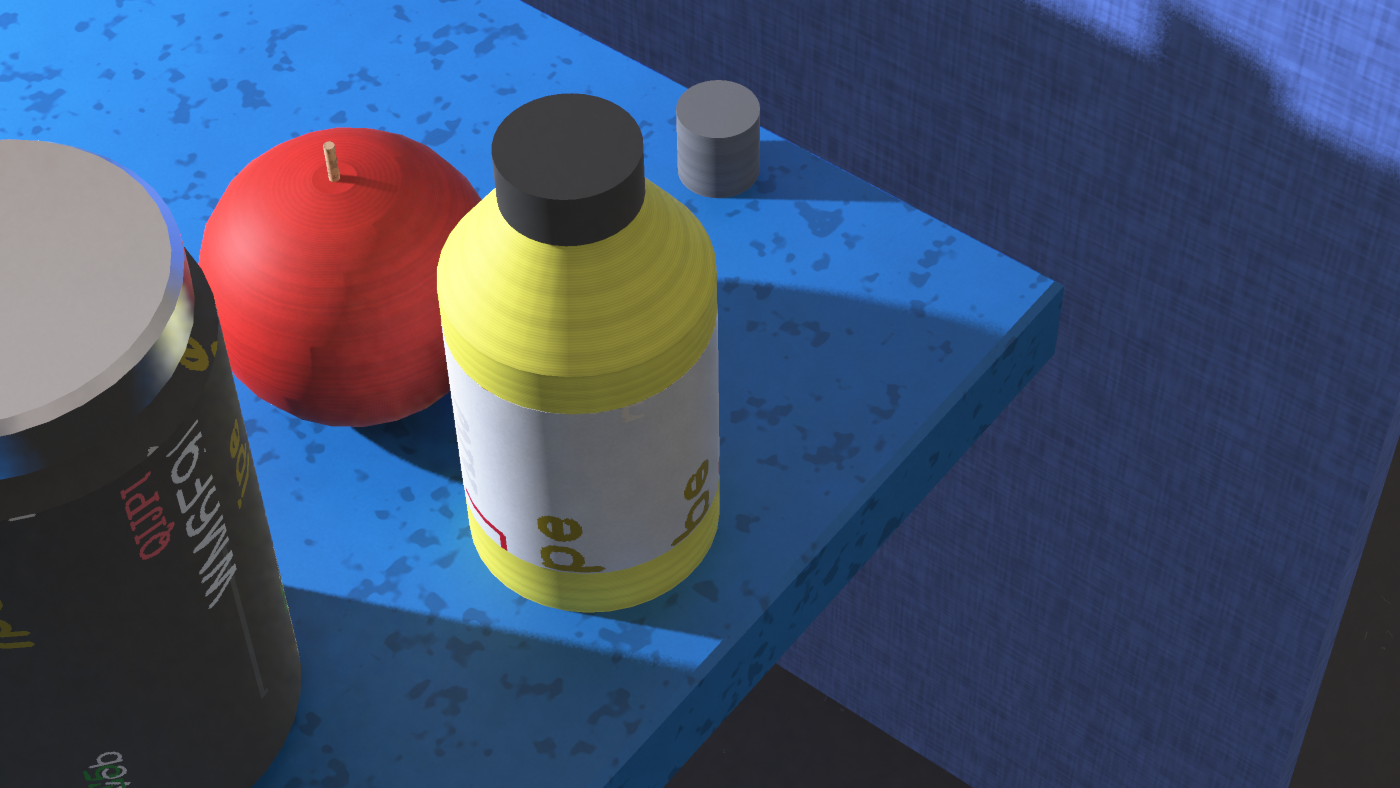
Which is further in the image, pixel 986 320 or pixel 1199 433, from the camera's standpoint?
pixel 1199 433

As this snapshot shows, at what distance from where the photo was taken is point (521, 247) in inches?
19.71

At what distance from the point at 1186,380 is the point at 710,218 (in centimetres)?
48.9

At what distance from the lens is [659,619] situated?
56.6 cm

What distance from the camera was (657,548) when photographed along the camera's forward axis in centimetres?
55.6

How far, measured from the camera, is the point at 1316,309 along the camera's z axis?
100.8 centimetres

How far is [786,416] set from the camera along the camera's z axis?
604mm

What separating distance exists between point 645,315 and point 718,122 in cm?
14.4

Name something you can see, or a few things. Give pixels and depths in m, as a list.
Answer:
- cylinder (718,138): 0.635 m

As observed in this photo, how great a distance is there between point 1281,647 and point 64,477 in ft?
2.713

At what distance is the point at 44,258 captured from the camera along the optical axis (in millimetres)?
448

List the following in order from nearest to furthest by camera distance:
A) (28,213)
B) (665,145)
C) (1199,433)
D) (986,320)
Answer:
(28,213)
(986,320)
(665,145)
(1199,433)

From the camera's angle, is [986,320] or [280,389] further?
[986,320]

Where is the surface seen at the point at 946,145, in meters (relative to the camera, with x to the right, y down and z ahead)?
(0.107, -0.108, 1.090)

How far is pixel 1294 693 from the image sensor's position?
118.1cm

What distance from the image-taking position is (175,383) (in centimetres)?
45.1

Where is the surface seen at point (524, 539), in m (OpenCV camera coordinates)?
(-0.039, 0.032, 0.552)

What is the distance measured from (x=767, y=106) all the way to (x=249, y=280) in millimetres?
616
